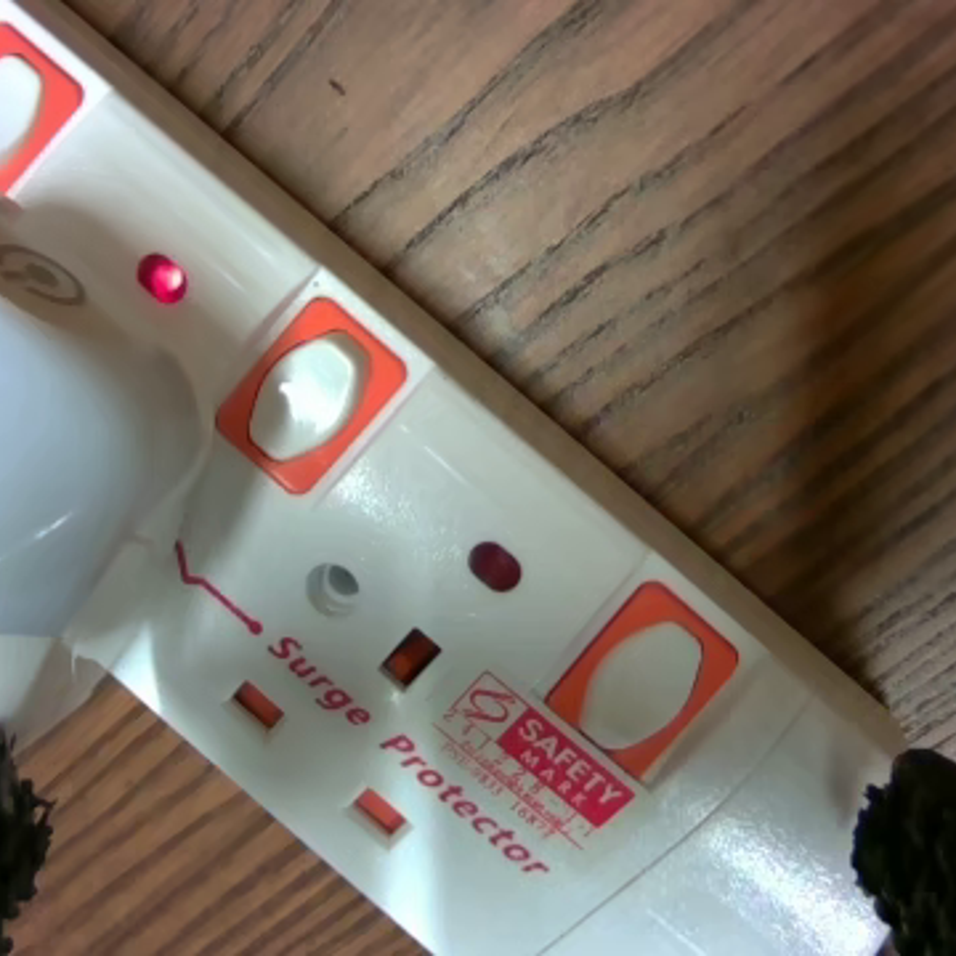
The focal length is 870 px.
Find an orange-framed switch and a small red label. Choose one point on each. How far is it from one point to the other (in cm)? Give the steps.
Orange-framed switch: at (630, 694), depth ≈ 10.6 cm
Small red label: at (543, 747), depth ≈ 10.9 cm
Difference in the image plane ≈ 1.3 cm
Depth difference = 10.9 - 10.6 = 0.3 cm
Total distance = √(difference in the image plane² + depth difference²) = √(1.3² + 0.3²) = 1.3 cm
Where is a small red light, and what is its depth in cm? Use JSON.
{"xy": [165, 282], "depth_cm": 10.7}
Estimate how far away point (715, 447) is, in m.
0.121
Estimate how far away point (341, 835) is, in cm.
11.9
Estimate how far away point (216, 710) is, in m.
0.119
